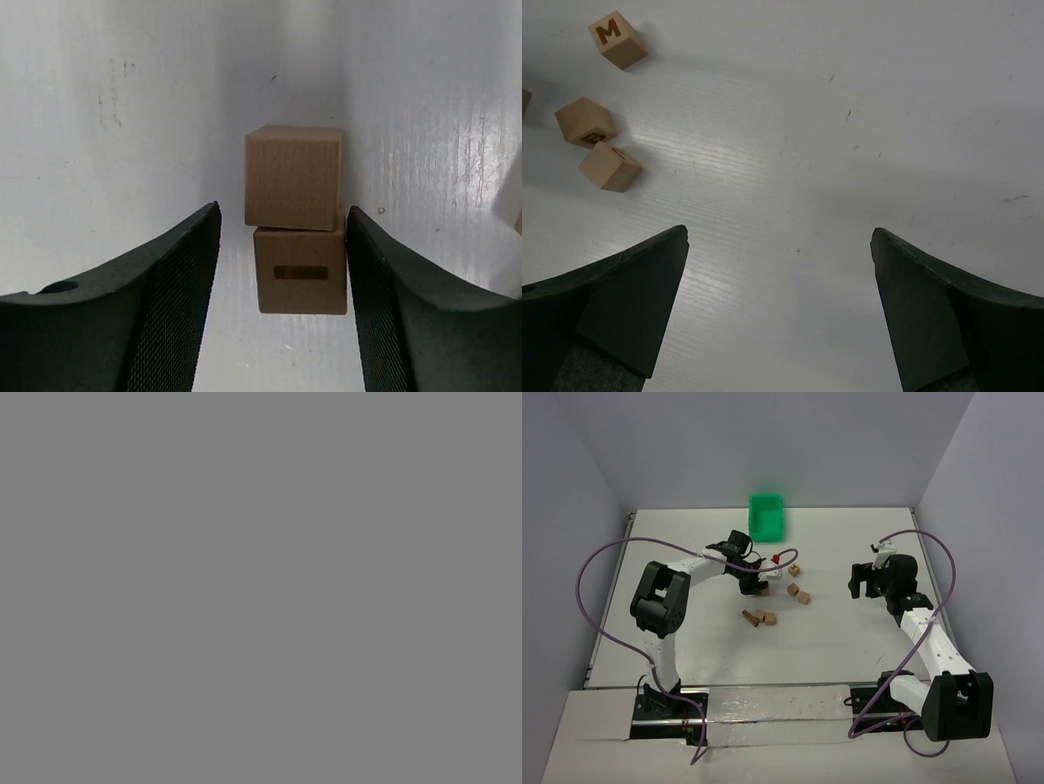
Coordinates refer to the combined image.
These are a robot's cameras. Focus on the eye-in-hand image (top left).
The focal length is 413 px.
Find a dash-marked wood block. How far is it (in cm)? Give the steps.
Position in the image: (300, 272)
Endpoints: (257, 270), (344, 265)
Span in pixels = sqrt((344 - 257)**2 + (270 - 265)**2) = 87 px
Real span ~ 2.9 cm
Depth = focal length * real span / span in pixels = 413 * 2.9 / 87 = 13.8 cm
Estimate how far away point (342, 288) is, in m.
0.13
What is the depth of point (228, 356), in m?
0.18
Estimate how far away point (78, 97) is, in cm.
16.4
